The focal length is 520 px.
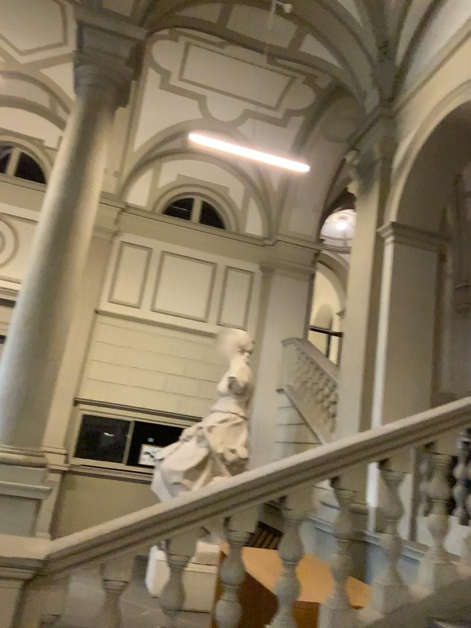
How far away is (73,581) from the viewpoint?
226cm

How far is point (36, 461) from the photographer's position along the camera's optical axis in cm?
448

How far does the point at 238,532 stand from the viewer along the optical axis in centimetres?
251

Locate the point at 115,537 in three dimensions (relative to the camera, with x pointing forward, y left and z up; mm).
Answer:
(2303, 533, -988)

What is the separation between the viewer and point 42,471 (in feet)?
14.7

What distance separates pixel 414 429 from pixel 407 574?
2.38ft

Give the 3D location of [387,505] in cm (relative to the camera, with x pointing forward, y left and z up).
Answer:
(276, -79, -102)

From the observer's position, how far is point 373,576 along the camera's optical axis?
8.83ft

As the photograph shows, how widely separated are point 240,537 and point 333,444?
0.65 metres

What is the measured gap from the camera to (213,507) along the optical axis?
2453mm

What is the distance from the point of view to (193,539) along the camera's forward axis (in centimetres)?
244

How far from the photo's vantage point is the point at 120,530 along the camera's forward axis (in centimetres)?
231

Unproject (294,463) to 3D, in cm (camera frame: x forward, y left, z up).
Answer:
(259, -29, -75)

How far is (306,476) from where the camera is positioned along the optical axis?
268 centimetres
